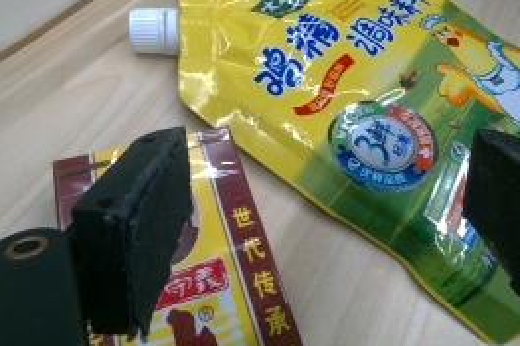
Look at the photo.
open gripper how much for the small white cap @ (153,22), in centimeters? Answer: 2.0 cm
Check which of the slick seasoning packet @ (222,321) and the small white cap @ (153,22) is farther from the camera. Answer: the small white cap
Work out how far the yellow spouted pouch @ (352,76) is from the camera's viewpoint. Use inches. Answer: 7.3 in
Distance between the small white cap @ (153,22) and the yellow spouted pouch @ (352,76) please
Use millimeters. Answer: 89 mm
